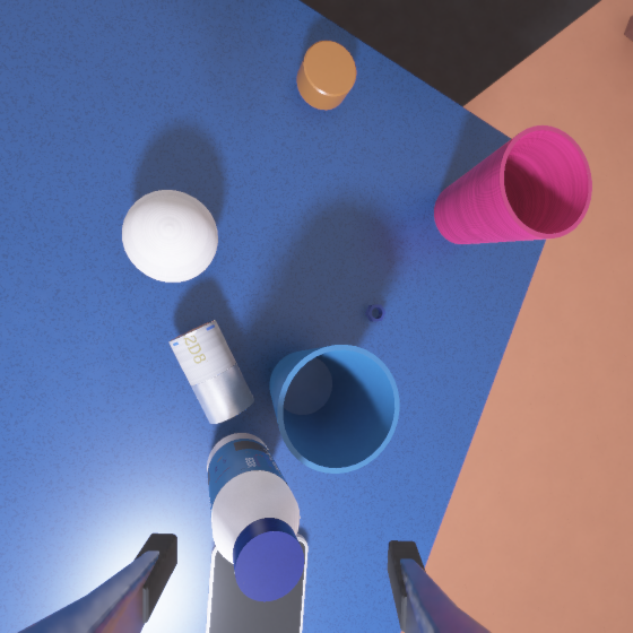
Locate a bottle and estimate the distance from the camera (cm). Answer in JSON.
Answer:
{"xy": [254, 517], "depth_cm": 20.3}

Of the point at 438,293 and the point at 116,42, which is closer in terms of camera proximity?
the point at 116,42

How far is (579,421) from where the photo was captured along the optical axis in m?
1.177

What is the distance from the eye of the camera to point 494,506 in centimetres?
110.6

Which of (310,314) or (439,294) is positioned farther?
(439,294)

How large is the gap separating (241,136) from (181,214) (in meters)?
0.097

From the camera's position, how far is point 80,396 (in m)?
0.286

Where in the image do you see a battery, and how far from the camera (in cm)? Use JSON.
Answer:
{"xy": [213, 372], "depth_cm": 27.6}

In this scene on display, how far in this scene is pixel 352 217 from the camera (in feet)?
1.102

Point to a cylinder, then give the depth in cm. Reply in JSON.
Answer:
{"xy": [326, 75], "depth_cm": 30.5}

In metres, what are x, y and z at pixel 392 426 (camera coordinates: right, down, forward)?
(0.044, 0.063, 0.250)

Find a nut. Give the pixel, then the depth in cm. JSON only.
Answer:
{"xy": [380, 313], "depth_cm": 34.0}

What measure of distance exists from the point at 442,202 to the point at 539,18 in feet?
1.240

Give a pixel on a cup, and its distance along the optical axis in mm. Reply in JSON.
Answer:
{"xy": [335, 406], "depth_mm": 313}

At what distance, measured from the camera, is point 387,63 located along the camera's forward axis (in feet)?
1.125

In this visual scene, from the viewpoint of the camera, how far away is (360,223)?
33.8 centimetres

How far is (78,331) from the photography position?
0.935 feet

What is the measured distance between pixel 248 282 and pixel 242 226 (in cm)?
4.0

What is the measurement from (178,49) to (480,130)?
0.244 metres

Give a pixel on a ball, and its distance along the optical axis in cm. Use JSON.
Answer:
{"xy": [170, 235], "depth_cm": 24.6}

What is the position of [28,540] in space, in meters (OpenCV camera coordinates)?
(-0.183, 0.143, 0.278)

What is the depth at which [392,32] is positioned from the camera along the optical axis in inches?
25.30
